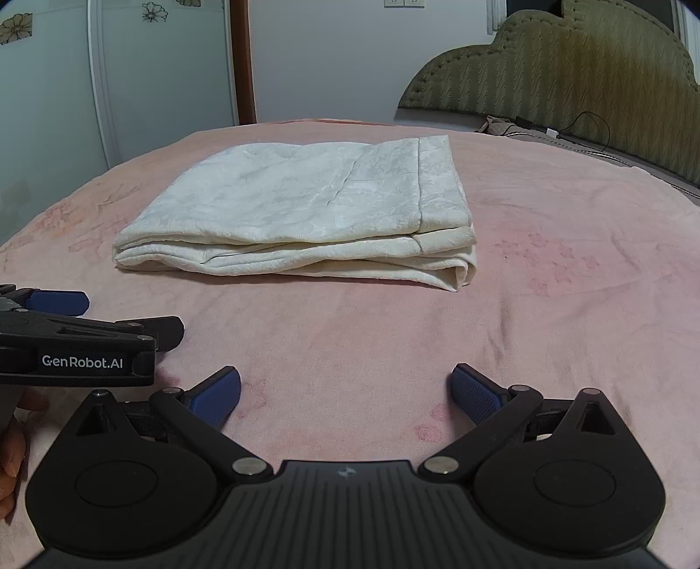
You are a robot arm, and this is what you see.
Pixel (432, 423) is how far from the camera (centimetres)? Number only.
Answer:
12.1
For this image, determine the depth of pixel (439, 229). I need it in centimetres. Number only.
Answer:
18.6
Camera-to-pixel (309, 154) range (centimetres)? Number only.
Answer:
30.5
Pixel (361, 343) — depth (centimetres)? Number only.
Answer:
15.7
